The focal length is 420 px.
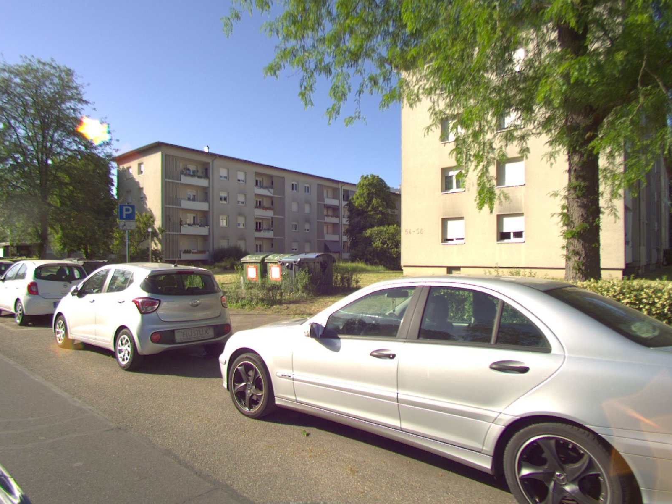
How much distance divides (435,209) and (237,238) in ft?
106

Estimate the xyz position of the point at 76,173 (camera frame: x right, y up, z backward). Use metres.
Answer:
(-22.54, 6.61, -35.23)

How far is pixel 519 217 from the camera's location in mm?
21344

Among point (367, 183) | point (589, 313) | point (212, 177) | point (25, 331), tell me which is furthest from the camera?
point (367, 183)

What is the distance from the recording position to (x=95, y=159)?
36.7 metres

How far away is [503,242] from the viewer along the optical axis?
2183 cm

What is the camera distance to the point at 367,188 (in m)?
53.9

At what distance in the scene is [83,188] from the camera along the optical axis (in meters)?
36.1

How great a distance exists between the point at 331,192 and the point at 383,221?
1665cm

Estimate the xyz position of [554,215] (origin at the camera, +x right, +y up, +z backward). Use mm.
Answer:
(10220, 1653, -20196)

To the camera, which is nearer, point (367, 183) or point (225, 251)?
point (225, 251)

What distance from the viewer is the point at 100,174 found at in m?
38.7

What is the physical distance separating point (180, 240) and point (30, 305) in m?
38.6

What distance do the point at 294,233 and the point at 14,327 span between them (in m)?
49.5

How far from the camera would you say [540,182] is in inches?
810

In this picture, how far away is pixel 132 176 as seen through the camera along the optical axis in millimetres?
47299

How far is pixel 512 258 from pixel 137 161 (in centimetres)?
4148

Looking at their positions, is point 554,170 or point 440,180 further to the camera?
point 440,180

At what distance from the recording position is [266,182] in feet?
185

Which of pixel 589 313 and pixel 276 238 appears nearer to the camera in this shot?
pixel 589 313

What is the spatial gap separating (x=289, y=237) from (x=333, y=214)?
471 inches

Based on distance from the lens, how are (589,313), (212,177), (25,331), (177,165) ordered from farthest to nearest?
(212,177), (177,165), (25,331), (589,313)

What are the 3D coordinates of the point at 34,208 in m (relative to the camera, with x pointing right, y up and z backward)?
(-24.21, 3.42, -32.43)
